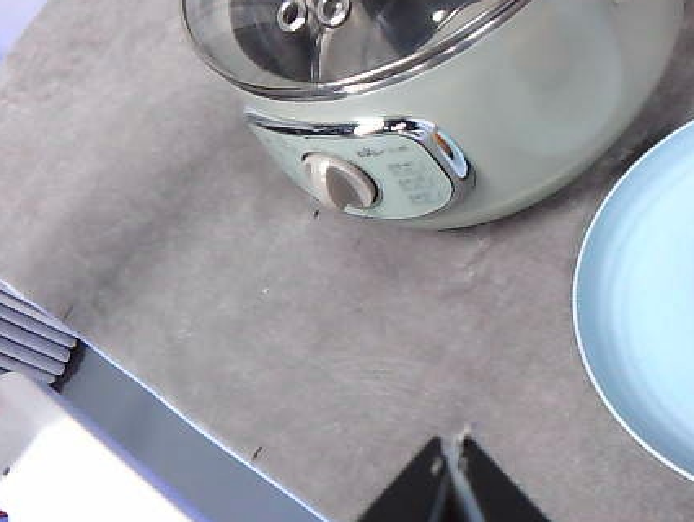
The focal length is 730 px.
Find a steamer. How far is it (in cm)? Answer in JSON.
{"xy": [536, 106], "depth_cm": 33.2}
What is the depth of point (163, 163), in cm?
56.5
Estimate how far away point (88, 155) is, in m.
0.609
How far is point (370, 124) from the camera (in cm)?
32.6
